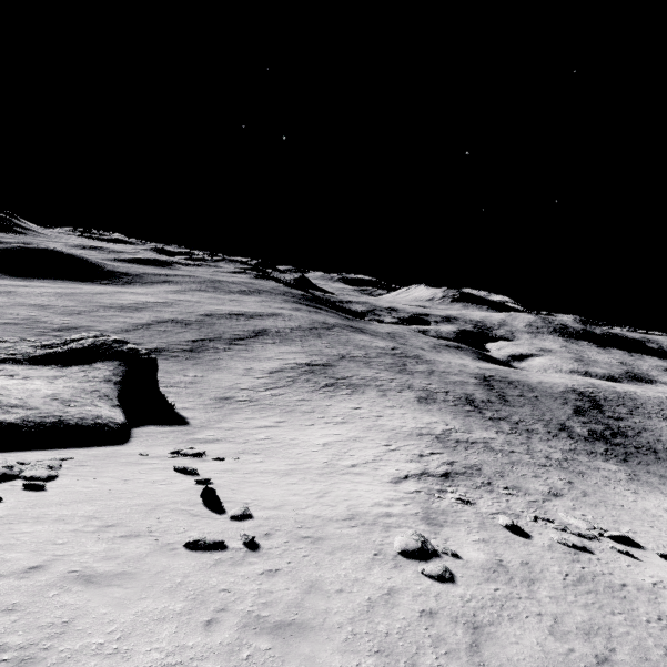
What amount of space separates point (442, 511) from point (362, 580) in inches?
317

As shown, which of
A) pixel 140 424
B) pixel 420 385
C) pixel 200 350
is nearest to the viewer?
pixel 140 424

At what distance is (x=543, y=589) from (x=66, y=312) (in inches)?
3182

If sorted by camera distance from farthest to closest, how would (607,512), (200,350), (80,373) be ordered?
(200,350) → (80,373) → (607,512)

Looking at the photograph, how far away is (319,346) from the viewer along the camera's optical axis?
67346 mm

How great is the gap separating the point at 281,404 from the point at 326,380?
12.4 meters

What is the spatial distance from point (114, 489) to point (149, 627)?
321 inches

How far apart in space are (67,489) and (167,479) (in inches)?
144

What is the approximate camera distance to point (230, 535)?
10.9 meters

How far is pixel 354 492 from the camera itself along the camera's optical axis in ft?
55.9

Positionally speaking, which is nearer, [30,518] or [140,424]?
[30,518]

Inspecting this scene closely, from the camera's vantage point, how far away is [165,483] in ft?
49.3

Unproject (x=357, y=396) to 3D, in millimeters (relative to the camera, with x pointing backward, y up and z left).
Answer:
(-42728, -7794, -2958)

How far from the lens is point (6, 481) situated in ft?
42.4

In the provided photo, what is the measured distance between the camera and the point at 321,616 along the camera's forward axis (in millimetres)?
8046

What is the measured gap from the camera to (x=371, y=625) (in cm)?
805

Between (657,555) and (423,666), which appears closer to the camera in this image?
(423,666)

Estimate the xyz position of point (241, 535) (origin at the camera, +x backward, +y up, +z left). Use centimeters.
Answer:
(-1075, -620, 281)

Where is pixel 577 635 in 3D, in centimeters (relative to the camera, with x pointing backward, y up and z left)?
(-902, -781, -629)

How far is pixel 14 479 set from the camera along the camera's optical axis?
13.2m

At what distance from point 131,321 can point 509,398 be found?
67479mm

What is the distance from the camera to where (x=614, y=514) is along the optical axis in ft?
68.3

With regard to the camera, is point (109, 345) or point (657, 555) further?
point (109, 345)
